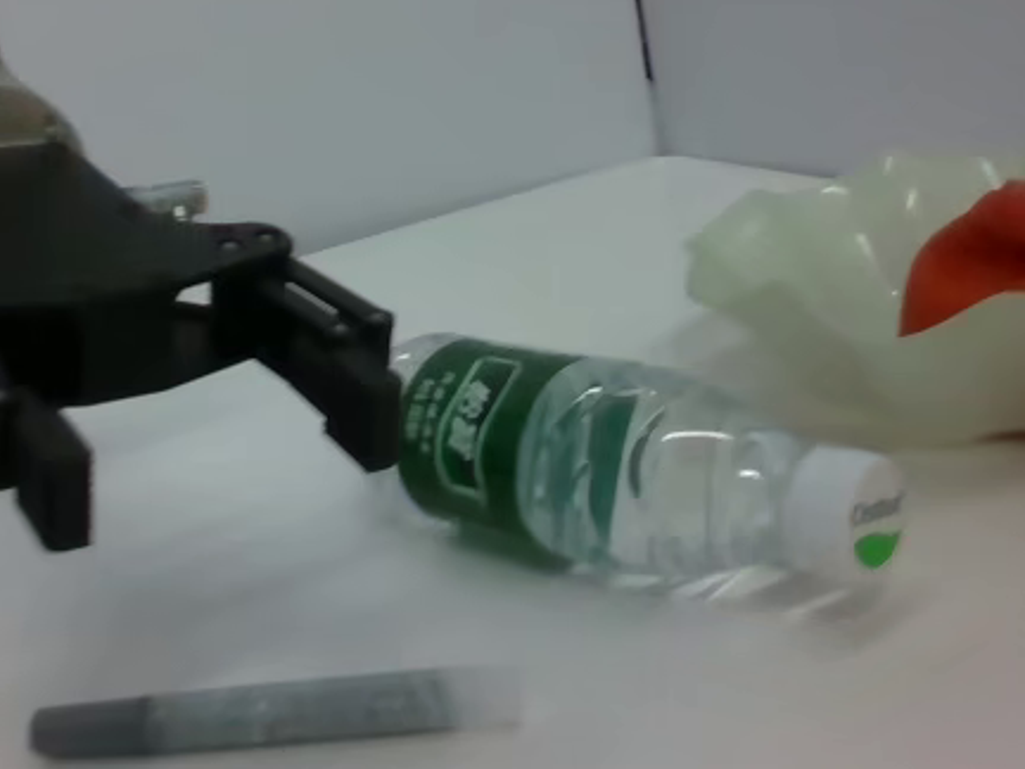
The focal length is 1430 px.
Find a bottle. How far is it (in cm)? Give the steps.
Location: (622, 471)
Opposite edges: (621, 577), (662, 369)
Size in pixels = √((662 − 621)² + (577 − 369)²) = 212 px
Actual size ≈ 5.9 cm
Distance from the camera = focal length × actual size / size in pixels = 1430 × 5.9 / 212 = 39.8 cm
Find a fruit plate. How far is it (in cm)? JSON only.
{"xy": [833, 335], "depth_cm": 43.9}
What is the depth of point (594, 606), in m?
0.403
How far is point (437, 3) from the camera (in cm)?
90.1
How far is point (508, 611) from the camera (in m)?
0.409
